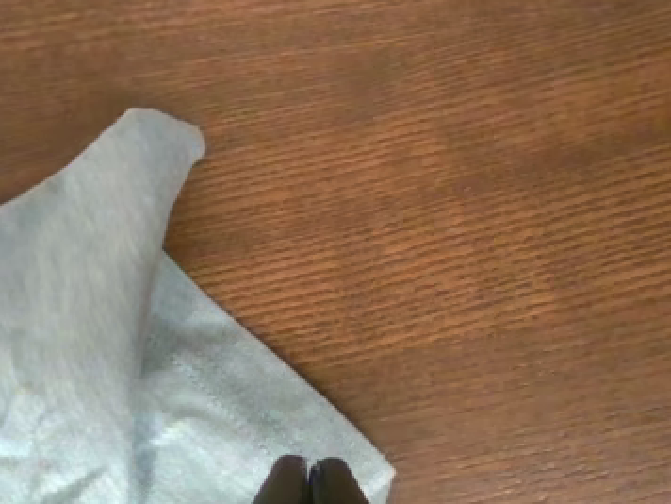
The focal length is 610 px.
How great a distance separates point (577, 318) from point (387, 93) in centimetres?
8.6

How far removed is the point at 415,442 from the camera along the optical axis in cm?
17.1

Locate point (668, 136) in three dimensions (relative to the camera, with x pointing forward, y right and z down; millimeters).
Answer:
(189, 100, -35)

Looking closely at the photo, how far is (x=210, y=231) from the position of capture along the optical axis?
0.581 ft

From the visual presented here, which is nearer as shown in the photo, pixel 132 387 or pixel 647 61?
pixel 132 387

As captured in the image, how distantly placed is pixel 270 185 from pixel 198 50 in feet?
0.158

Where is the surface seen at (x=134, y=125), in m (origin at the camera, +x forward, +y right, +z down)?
(0.178, -0.059, -0.037)

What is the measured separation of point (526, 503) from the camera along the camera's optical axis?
0.170 meters

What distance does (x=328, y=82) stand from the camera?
0.186 meters

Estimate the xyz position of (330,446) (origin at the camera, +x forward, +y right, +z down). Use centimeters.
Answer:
(16.8, -0.1, 5.4)

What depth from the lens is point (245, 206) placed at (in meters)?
0.179

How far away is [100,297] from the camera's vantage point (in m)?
0.171

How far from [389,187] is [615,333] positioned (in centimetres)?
7.7

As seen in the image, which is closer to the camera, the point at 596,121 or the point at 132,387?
the point at 132,387

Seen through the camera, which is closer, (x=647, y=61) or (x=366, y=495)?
(x=366, y=495)

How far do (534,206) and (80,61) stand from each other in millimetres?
144

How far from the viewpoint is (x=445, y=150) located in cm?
18.5

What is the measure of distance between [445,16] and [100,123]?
0.110 meters

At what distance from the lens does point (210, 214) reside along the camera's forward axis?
17.8 cm

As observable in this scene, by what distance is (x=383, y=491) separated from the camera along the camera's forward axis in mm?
167

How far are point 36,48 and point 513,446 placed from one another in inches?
7.23
